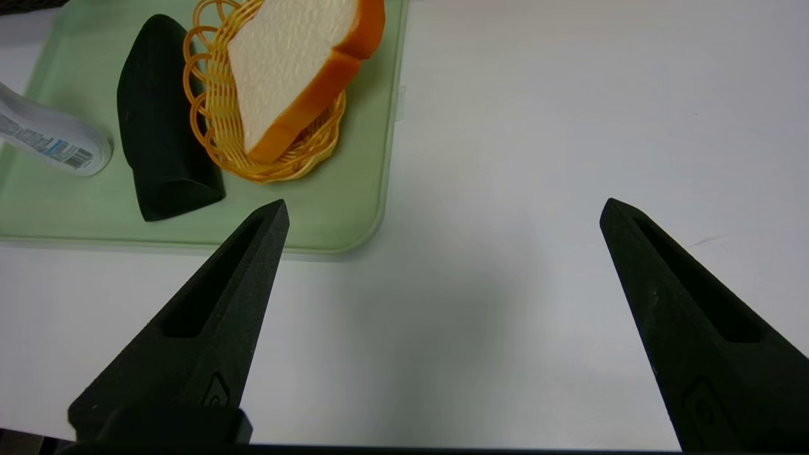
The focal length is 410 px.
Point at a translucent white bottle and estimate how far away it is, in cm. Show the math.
Location: (40, 130)
Endpoints: (38, 157), (59, 111)
Size in the image = √((59 - 38)² + (157 - 111)²) = 51 px
Actual size ≈ 4.0 cm
Distance from the camera = focal length × actual size / size in the image = 410 × 4.0 / 51 = 32.2 cm
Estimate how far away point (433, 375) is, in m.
0.254
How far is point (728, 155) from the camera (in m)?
0.253
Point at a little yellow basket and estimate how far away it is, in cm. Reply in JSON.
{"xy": [215, 105], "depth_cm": 30.1}
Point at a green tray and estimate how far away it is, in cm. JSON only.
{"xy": [60, 207], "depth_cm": 36.2}
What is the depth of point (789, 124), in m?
0.251
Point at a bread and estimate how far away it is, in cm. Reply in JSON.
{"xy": [299, 48], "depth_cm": 25.6}
